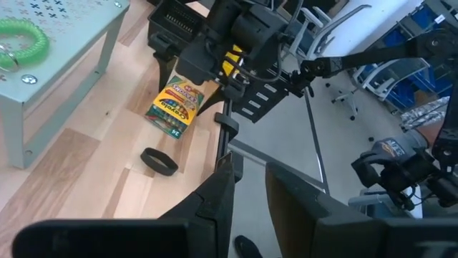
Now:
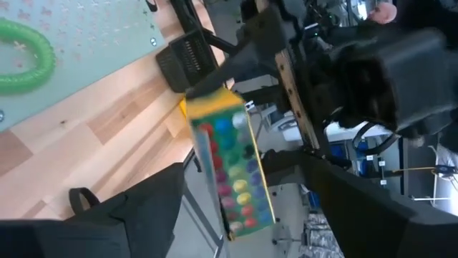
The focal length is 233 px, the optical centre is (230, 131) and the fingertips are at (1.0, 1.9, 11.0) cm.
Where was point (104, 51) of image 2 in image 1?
[81, 23]
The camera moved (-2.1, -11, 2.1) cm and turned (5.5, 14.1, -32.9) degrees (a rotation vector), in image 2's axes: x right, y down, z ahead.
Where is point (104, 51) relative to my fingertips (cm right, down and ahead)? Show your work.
Match in image 1: (81, 23)
Lens distortion: small
Corrected for the turn = (81, 23) rotated by (-5.5, -14.1, 32.9) degrees = (94, -53)
Parallax in y = -53 - 51 = -104 px
Pixels from centre = -53 - 131 = -184 px
Depth = (focal length · move down - pixels from centre · move ahead) / parallax = (233 · (-11) - (-184) · 2.1) / (-104) = (-2563 - (-386.4)) / (-104) = -2176.6 / (-104) = 20.9 cm
Right of the camera ≈ -11.5 cm
Down from the camera ≈ -7.3 cm
Offset = (right, down, depth) - fingertips = (-11.5, -7.3, 20.9) - (1.0, 1.9, 11.0) = (-12.5, -9.2, 9.9) cm
If I closed now, would that point be between the fingertips? no
